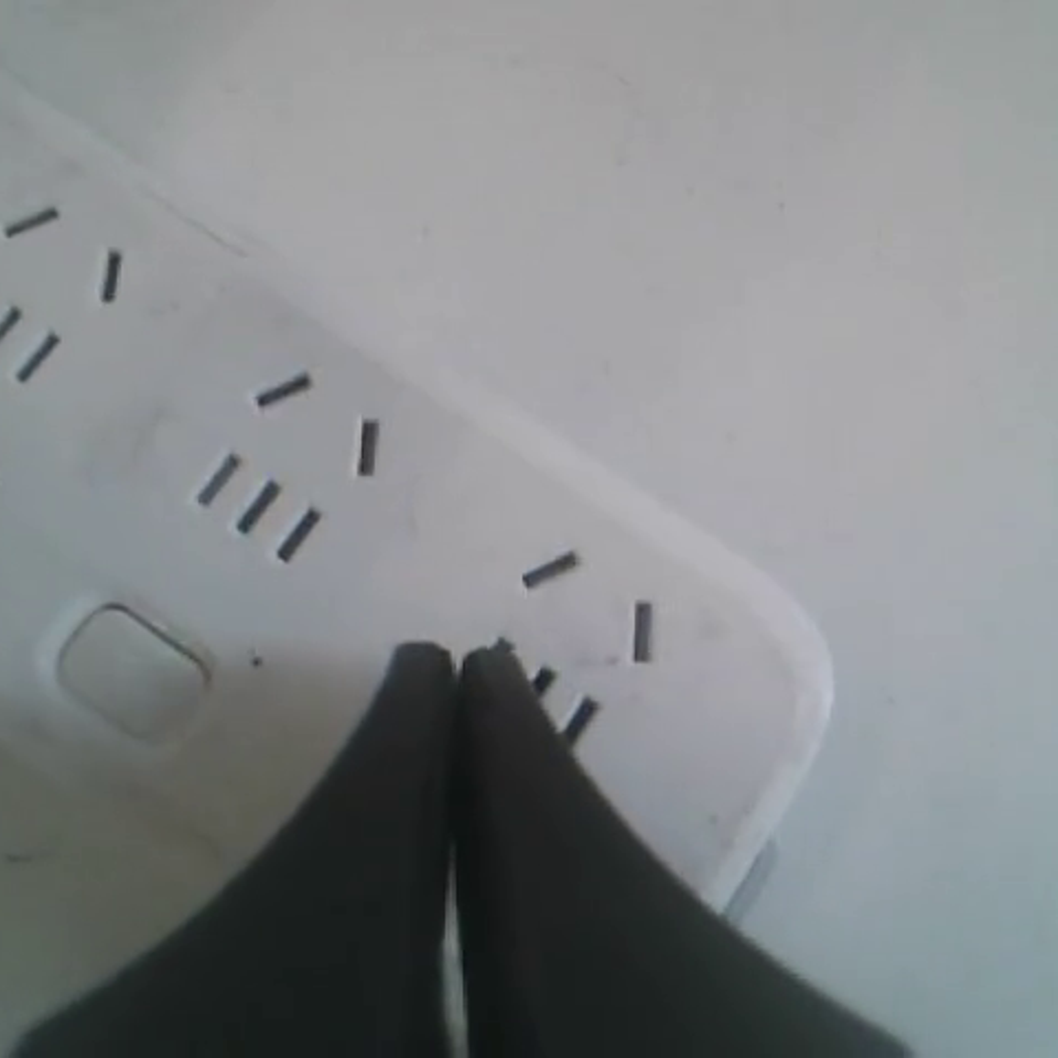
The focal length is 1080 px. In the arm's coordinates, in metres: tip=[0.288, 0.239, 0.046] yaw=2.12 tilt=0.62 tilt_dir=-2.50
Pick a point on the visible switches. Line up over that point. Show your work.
Visible switches: at (131, 668)
Spot straight below the gripper: (471, 769)
Offset right in the image: about -0.048 m
Offset up in the image: about 0.013 m
Image right, in the arm's axes = (cos(yaw), sin(yaw)) = (cos(2.12), sin(2.12)) = (-0.522, 0.853)
Image up, in the arm's axes = (-sin(yaw), cos(yaw)) = (-0.853, -0.522)
Move = offset right * image right + offset up * image up = -0.048 * (-0.522, 0.853) + 0.013 * (-0.853, -0.522) = (0.014, -0.048) m
Target = tip + move = (0.288, 0.239) + (0.014, -0.048) = (0.302, 0.191) m
Length of the move = sqrt(0.014^2 + (-0.048)^2) = 0.050 m
Lined up before moving (within 0.02 m)? 0.050 >= 0.02, so no
